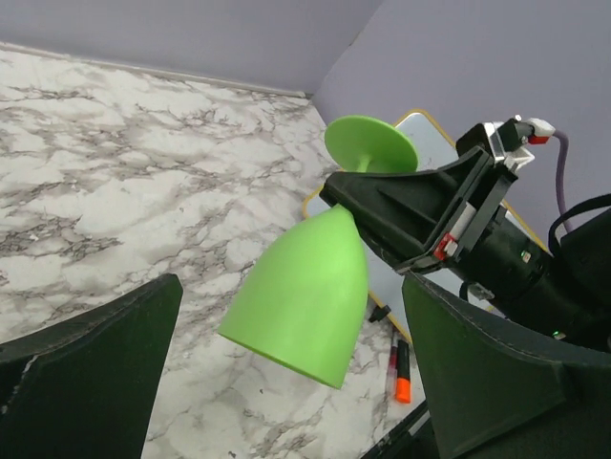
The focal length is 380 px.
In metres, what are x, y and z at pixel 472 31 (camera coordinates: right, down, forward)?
(0.309, -0.383, 0.699)

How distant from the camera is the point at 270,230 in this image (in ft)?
2.067

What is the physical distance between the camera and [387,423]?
56.1 cm

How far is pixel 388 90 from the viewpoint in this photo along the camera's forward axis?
84.4 cm

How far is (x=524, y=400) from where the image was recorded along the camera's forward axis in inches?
2.66

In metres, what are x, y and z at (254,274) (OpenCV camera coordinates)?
(-0.032, 0.024, 0.222)

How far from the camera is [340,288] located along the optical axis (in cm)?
20.6

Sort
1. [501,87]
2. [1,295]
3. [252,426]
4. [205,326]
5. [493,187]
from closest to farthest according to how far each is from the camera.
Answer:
[493,187] → [1,295] → [252,426] → [205,326] → [501,87]

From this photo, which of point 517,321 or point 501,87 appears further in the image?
point 501,87

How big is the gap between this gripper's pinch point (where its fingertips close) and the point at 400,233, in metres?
0.121

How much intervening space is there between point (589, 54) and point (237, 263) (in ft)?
2.093

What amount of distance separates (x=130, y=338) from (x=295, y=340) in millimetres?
96

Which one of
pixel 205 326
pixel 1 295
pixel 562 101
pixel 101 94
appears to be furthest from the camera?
pixel 562 101

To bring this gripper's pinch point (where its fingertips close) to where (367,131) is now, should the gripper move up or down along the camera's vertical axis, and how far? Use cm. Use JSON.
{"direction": "up", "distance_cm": 9.1}

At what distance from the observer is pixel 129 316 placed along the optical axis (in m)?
0.107

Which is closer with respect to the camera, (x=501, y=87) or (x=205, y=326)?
(x=205, y=326)

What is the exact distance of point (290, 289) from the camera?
200 mm

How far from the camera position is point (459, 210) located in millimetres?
252

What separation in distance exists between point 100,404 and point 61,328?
21 mm

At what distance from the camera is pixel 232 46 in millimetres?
728

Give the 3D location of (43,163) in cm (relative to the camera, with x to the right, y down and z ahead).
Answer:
(-33.4, -9.0, 46.6)

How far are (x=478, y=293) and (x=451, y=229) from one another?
6.5 cm

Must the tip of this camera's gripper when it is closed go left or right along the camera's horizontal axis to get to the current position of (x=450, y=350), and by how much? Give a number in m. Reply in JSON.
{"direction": "right", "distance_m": 0.046}

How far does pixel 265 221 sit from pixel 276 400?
0.932 ft

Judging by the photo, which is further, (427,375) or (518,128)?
(518,128)

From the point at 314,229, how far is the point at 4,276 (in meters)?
0.356

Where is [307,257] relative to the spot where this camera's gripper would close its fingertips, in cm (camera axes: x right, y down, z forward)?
(0.6, -0.6, 6.1)
